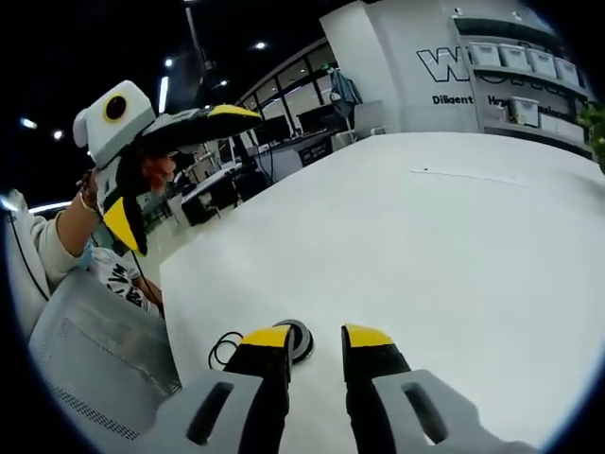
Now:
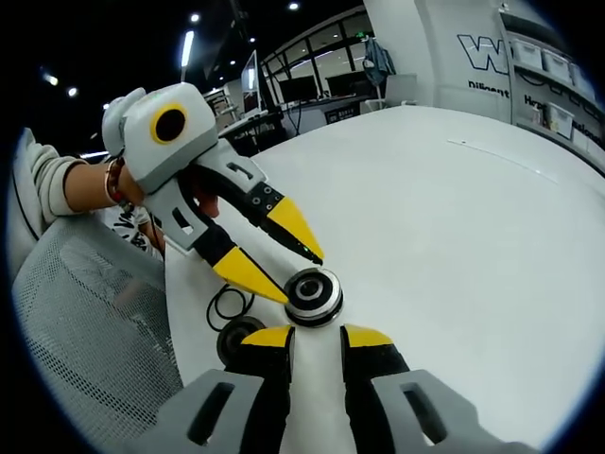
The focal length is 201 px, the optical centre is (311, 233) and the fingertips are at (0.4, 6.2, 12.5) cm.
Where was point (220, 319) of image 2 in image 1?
[220, 365]
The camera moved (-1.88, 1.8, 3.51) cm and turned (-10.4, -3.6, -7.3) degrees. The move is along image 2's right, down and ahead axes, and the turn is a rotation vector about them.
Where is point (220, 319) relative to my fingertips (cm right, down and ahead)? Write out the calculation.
In image 1: (220, 365)
Lens distortion: too large to triangulate
Estimated depth ~ 15.1 cm
Right of the camera ~ -7.9 cm
Down from the camera ~ 7.5 cm
Offset = (right, down, depth) - fingertips = (-7.9, 7.5, 15.1) - (0.4, 6.2, 12.5) = (-8.3, 1.3, 2.6) cm
Between the fingers? no
